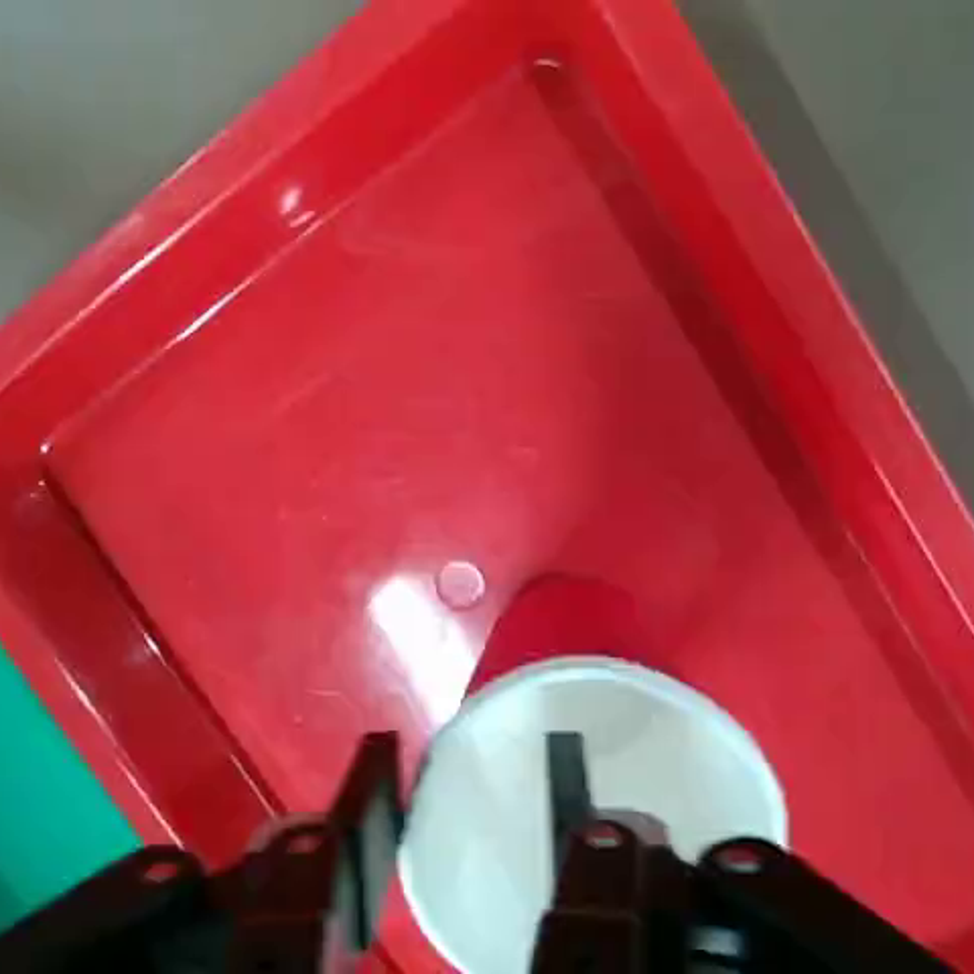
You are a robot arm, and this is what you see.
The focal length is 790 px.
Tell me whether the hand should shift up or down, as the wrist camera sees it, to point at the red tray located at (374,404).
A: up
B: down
A

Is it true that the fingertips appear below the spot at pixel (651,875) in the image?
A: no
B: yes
A

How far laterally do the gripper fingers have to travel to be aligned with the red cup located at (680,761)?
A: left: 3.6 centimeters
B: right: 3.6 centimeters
B

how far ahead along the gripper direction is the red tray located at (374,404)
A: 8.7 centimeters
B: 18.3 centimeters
A

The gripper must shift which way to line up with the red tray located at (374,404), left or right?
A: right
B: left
B

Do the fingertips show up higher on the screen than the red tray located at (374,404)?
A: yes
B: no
B

